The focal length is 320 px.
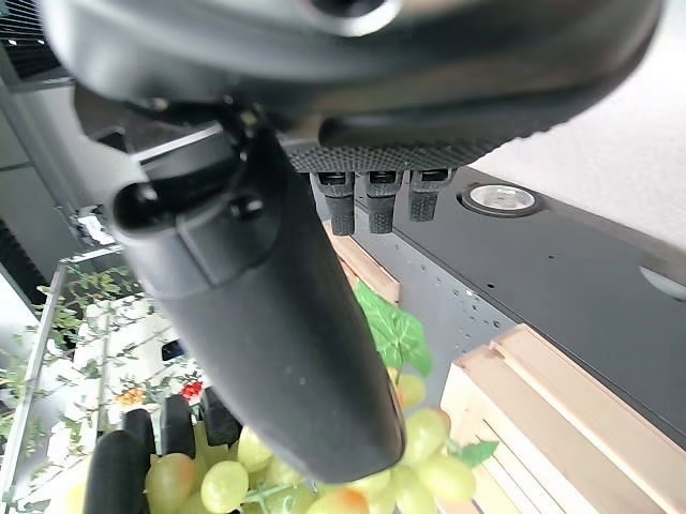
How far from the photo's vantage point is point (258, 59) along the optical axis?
0.148 ft

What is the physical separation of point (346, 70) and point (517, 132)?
3.6 cm

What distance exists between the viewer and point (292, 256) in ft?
0.195

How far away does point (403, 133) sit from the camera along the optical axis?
60 millimetres

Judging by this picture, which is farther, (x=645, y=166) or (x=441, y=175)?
(x=645, y=166)

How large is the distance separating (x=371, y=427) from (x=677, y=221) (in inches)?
31.51

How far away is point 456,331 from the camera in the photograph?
2.164ft

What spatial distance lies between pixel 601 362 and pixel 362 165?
0.499m

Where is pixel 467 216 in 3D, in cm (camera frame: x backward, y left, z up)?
(-71.5, -28.1, 11.0)

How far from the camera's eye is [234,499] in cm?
11.6

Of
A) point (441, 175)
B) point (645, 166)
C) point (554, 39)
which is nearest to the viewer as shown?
point (554, 39)

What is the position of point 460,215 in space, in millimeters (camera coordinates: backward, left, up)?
(-723, -267, 114)

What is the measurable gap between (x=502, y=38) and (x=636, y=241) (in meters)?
0.740

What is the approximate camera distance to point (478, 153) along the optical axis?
0.076 m

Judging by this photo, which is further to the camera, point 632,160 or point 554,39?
point 632,160

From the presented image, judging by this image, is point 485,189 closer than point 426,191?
No

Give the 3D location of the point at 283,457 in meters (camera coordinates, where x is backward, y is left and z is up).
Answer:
(-0.077, 0.014, -0.046)

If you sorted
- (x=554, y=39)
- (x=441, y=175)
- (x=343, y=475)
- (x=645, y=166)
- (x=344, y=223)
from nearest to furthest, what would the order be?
(x=554, y=39) → (x=343, y=475) → (x=441, y=175) → (x=344, y=223) → (x=645, y=166)

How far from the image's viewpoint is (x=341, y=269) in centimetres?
7.4

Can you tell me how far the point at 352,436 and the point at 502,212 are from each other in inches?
29.03

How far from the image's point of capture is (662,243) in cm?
56.6

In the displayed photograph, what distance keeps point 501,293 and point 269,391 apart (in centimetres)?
54.7

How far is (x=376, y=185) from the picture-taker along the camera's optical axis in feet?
0.431
